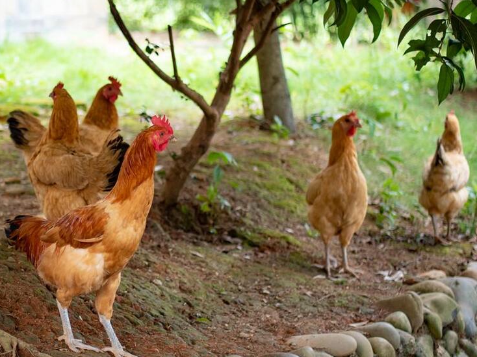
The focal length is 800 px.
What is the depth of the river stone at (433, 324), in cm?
551.6
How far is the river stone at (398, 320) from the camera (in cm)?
530.9
